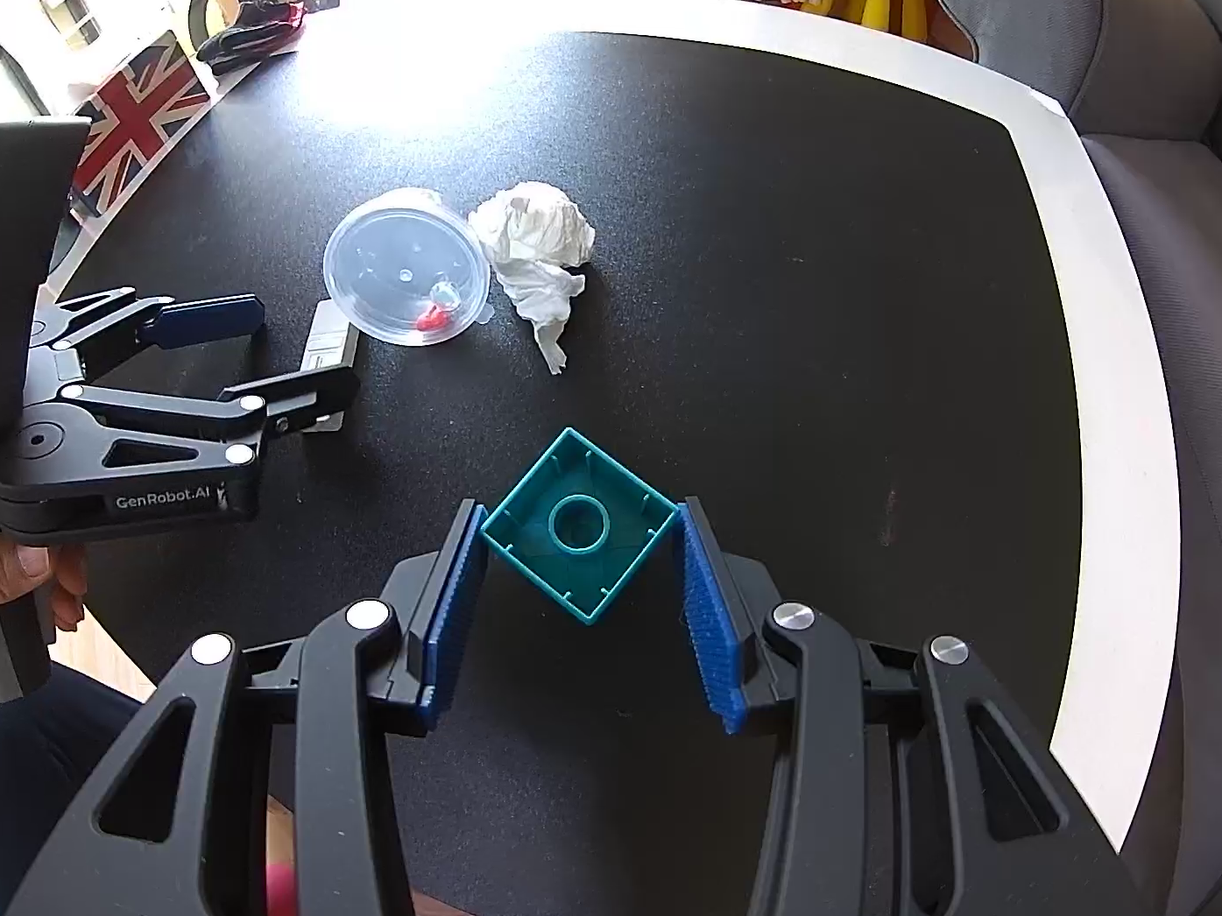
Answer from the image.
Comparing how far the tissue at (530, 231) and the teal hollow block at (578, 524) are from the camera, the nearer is the teal hollow block.
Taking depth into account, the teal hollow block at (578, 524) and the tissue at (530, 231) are 10.9 centimetres apart.
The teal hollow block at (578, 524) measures 3.1 centimetres across.
